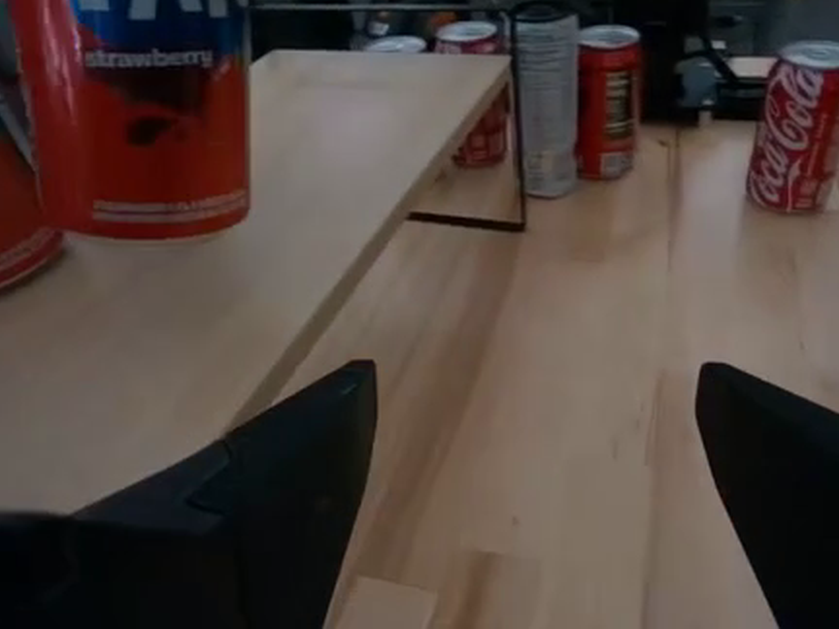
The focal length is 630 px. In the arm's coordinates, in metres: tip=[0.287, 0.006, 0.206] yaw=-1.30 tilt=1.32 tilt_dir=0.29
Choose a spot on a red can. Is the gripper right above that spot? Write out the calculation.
Red can: pixel (154, 74)
Where the gripper would land: below the picture
Offset right in the picture: about -0.103 m
Offset up in the picture: about 0.099 m
Picture right, in the arm's axes = (cos(yaw), sin(yaw)) = (cos(-1.30), sin(-1.30)) = (0.267, -0.964)
Picture up, in the arm's axes = (-sin(yaw), cos(yaw)) = (0.964, 0.267)
Move = offset right * picture right + offset up * picture up = -0.103 * (0.267, -0.964) + 0.099 * (0.964, 0.267) = (0.068, 0.126) m
Target = tip + move = (0.287, 0.006) + (0.068, 0.126) = (0.355, 0.132) m
Distance to move = sqrt(0.068^2 + 0.126^2) = 0.143 m
Lined up (within 0.02 m)? 0.143 >= 0.02, so no
